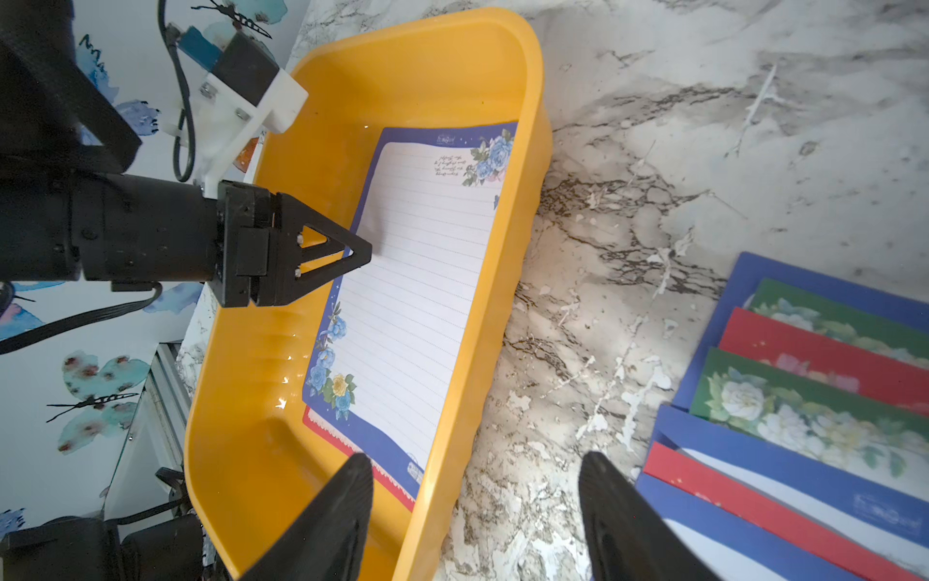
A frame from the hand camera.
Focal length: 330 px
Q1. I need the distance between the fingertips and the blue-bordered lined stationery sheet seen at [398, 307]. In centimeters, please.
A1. 17.5 centimeters

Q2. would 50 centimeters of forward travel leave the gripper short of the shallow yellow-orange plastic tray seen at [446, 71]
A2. No

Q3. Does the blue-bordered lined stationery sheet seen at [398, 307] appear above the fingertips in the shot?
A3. Yes

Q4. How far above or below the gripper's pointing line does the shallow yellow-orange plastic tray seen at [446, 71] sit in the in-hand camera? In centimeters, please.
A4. Up: 11.2 centimeters

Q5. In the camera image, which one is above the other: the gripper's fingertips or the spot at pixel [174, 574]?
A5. The gripper's fingertips

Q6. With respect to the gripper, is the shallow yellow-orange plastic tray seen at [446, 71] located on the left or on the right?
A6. Left

